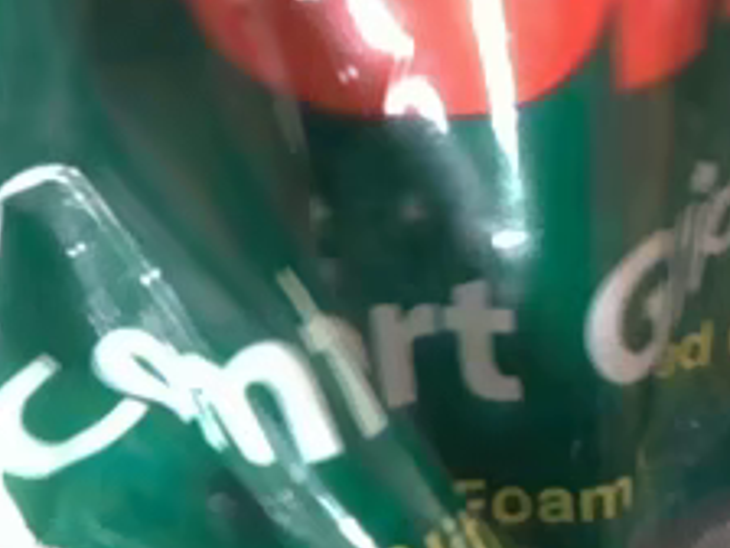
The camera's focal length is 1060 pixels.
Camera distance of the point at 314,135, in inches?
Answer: Around 3.0 inches.
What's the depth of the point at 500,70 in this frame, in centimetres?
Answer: Around 7.1 centimetres.
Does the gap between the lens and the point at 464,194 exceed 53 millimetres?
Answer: Yep.
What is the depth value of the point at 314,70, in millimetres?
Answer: Around 75 millimetres.
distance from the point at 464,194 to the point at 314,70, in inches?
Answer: Around 0.5 inches.
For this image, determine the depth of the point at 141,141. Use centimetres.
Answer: Around 7.4 centimetres.
